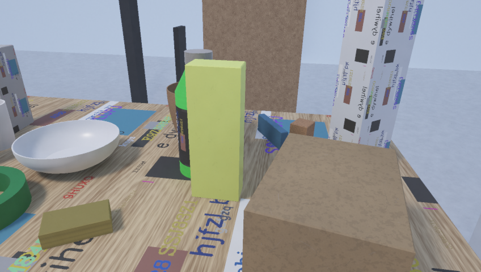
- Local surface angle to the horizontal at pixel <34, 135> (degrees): 82°
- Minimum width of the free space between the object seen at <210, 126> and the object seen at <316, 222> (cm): 4.6 cm
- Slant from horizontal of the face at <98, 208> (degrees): 0°
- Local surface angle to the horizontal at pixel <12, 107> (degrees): 90°
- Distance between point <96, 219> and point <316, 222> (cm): 19.8 cm
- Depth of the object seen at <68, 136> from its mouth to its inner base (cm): 3.0 cm
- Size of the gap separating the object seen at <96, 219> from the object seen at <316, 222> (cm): 13.4 cm
